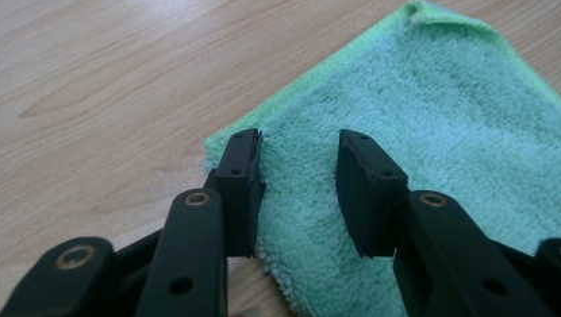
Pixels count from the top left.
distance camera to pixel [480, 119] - 10.9 centimetres.
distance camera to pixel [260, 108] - 11.0 centimetres.
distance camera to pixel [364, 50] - 11.8 centimetres.
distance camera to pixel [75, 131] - 12.1 centimetres.
